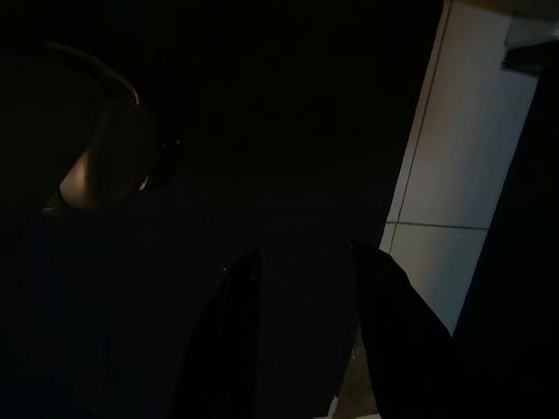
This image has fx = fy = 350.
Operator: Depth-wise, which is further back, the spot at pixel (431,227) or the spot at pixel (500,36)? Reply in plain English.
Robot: That's the spot at pixel (431,227).
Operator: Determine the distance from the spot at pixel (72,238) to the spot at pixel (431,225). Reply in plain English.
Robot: My estimate is 28.4 inches.
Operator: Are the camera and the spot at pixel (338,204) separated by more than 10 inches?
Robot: Yes.
